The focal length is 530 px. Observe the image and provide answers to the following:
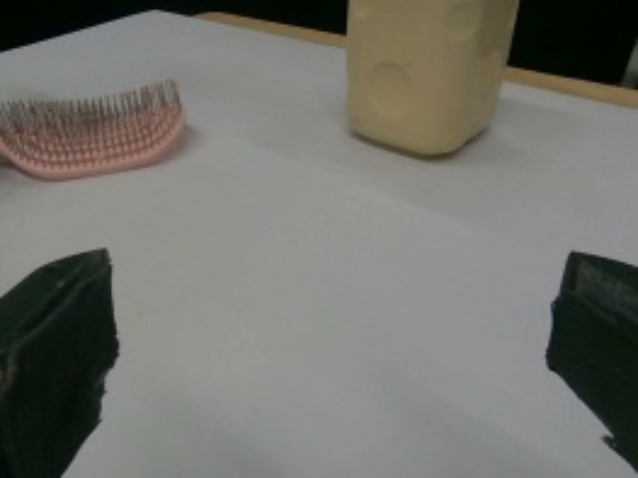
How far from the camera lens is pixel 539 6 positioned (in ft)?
5.76

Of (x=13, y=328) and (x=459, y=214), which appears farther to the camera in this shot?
(x=459, y=214)

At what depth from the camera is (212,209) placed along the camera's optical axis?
0.29 metres

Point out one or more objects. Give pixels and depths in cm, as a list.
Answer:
- brush [86,129]: 34.2 cm
- cup [430,52]: 29.4 cm

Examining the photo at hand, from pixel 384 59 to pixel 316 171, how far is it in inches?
2.98

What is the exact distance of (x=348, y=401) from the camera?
19.0cm

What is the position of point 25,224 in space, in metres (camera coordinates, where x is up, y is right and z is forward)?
(0.008, -0.163, 0.280)

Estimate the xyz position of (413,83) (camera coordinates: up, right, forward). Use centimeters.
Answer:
(8.9, 5.4, 30.9)

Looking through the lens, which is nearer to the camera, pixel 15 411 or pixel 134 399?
pixel 15 411

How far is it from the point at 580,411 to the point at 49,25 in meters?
1.35

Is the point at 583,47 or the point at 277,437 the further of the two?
the point at 583,47

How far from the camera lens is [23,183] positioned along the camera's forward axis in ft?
1.04

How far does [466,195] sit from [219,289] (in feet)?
0.50

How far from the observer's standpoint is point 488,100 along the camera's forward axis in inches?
13.38

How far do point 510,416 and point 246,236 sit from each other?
0.486 feet

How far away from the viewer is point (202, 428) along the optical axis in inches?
7.08

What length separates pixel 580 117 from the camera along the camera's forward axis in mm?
388

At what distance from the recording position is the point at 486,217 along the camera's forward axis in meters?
0.29
